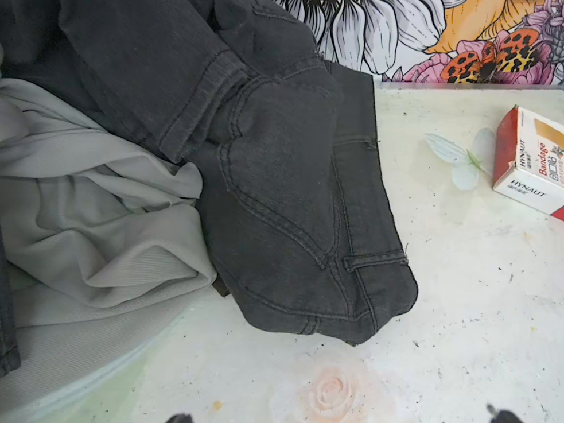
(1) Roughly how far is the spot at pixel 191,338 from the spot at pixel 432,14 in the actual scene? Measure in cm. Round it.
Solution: 42
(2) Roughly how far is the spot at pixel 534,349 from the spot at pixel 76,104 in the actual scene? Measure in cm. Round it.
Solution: 45
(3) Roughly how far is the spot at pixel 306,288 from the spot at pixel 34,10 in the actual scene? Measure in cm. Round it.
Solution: 25
